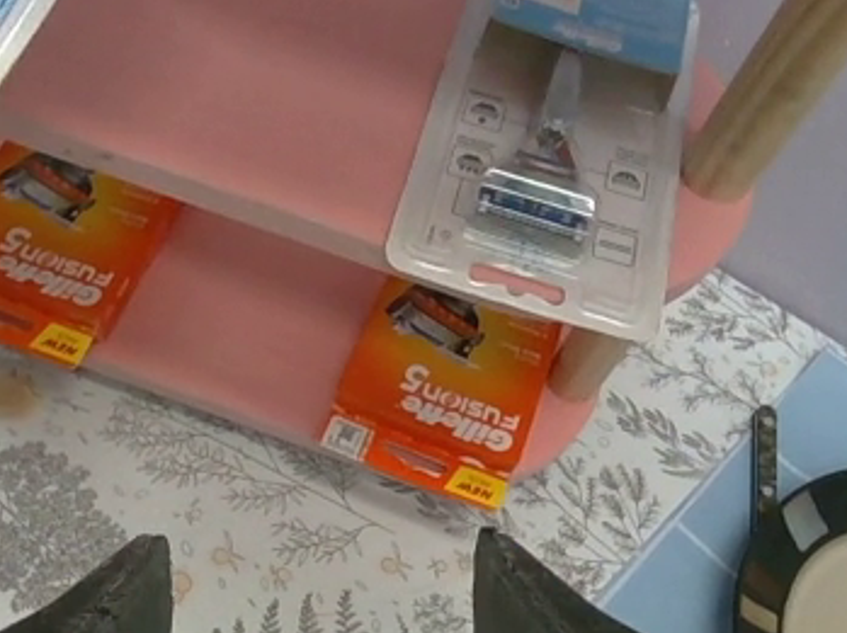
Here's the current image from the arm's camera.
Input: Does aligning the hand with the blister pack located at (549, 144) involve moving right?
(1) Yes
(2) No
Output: (1)
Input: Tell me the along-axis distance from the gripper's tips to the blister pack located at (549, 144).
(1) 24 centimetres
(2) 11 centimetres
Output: (1)
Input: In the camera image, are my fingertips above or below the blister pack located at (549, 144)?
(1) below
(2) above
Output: (1)
